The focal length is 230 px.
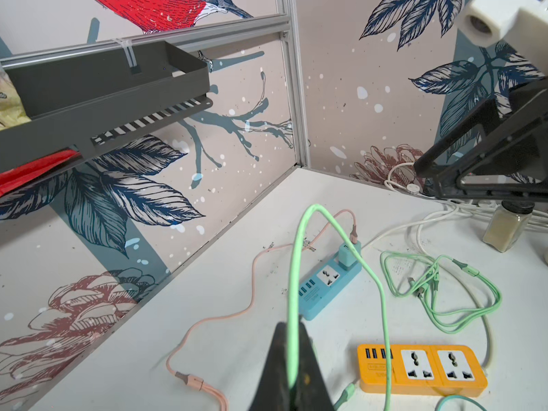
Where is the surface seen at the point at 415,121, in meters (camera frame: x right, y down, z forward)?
(0.372, -0.205, 0.577)

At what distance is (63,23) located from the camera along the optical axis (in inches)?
14.14

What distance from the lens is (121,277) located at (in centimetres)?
51.1

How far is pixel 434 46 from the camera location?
47.2cm

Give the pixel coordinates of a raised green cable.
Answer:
(297, 248)

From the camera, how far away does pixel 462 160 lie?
15.0cm

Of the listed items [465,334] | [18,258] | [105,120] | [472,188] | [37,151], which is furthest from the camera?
[18,258]

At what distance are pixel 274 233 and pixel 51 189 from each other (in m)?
0.427

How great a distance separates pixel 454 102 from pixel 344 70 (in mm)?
284

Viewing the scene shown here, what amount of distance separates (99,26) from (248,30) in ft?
0.977

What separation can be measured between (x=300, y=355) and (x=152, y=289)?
587mm

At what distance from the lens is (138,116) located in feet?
1.025

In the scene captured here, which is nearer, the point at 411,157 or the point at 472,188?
the point at 472,188

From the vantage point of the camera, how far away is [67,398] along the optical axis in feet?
1.323

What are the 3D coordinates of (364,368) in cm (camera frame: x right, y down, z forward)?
(12.8, 21.5, 32.2)

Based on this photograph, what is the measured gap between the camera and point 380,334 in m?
0.376

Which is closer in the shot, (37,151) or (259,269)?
(37,151)

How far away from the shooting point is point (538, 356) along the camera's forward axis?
312 mm
